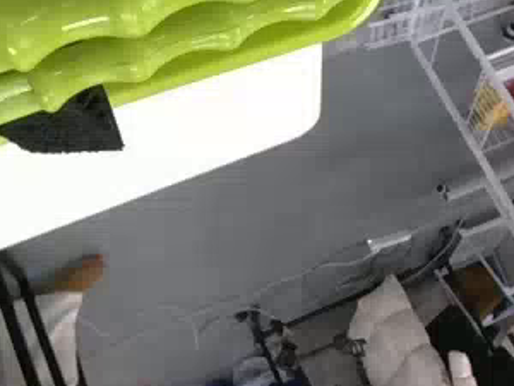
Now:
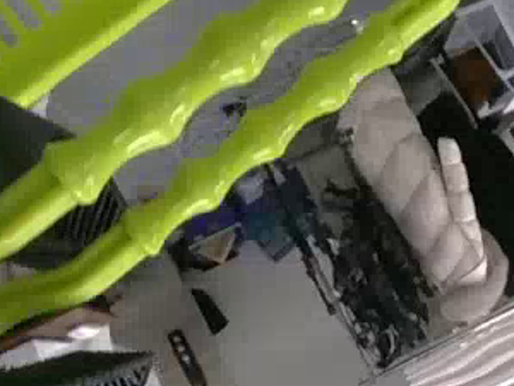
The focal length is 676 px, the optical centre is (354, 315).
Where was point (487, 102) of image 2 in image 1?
[491, 314]
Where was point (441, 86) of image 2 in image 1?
[446, 299]
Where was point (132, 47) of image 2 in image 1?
[163, 263]
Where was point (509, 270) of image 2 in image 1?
out of view
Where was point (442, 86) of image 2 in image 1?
[448, 299]
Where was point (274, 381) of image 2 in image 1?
out of view
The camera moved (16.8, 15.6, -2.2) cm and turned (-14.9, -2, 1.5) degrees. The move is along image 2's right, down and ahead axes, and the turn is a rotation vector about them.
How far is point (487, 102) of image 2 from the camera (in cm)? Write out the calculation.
Same point in image 1: (491, 314)
Lens distortion: small
Without the rotation = (491, 314) rotated by (14.9, 2, -1.5) degrees = (519, 129)
Shift in x = 519 - 487 = 32 px
Pixels from centre = 519 - 354 = 165 px
Depth = (focal length × move right - pixels from centre × move ahead) / shift = (676 × 16.8 - 165 × (-2.2)) / 32 = (11356.8 - (-363)) / 32 = 11719.8 / 32 = 366.2 cm
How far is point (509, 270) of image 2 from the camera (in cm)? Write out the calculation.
Same point in image 1: out of view, so can't triangulate
Estimated depth ≈ 339.6 cm
